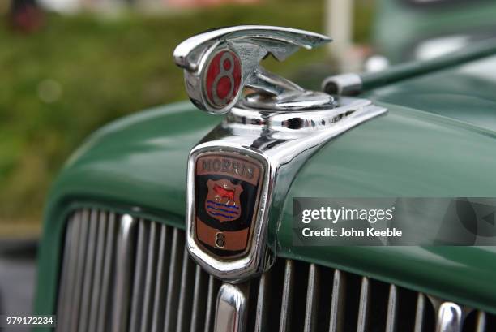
Operator: From where the camera is, is pixel (103,160) the more distant one compared to the red and blue shield emblem?
Robot: Yes
Operator: From the number 8 on badge @ (222,79), how far is the red and blue shield emblem @ (223,200)?
Robot: 0.077 metres
Operator: Tell me the distance from the viewpoint to the number 8 on badge @ (222,79).
Robot: 0.710 metres
